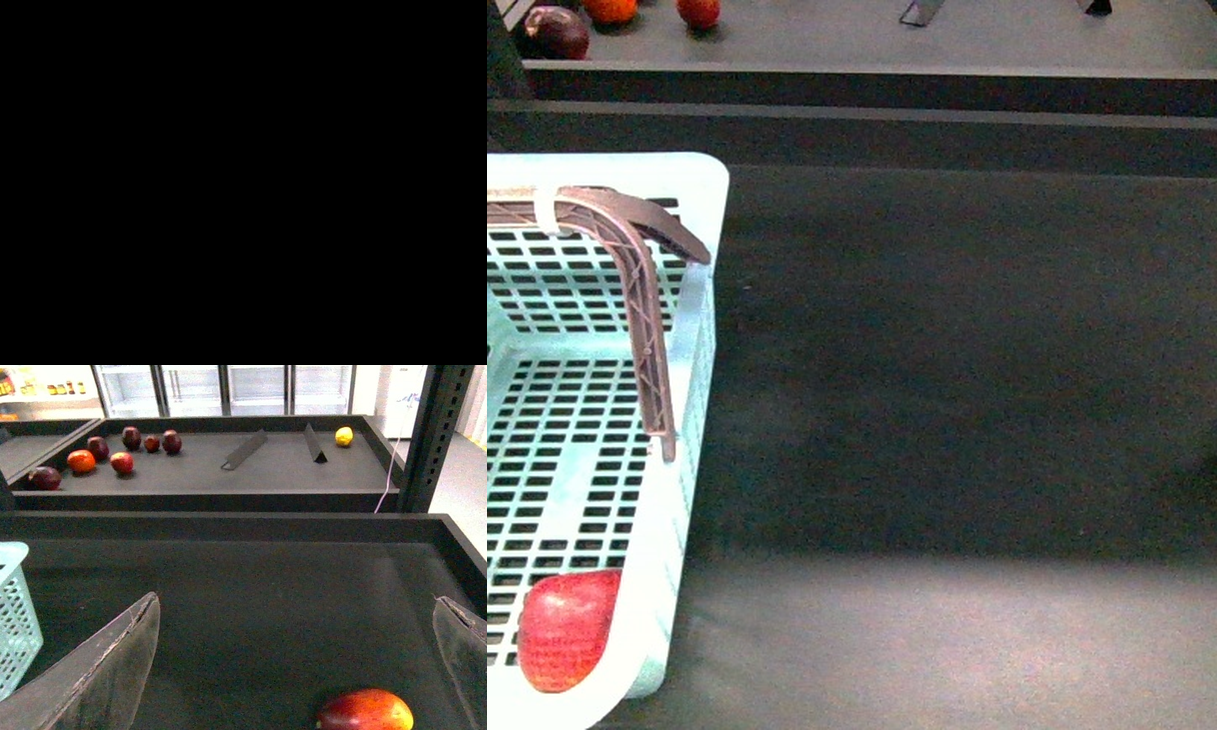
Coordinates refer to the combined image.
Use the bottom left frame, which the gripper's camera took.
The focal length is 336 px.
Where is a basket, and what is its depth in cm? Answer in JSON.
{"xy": [17, 605], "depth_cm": 44.6}
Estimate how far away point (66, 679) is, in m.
0.065
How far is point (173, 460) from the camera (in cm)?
116.2
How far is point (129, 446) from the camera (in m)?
1.225
